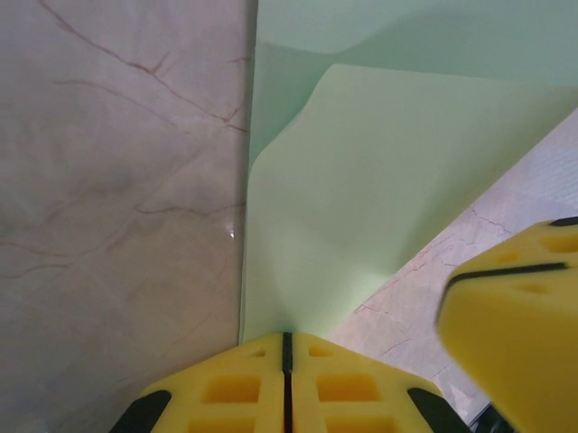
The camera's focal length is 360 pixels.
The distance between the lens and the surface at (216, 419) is 2in.
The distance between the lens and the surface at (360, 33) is 3in.
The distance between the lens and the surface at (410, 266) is 5in.
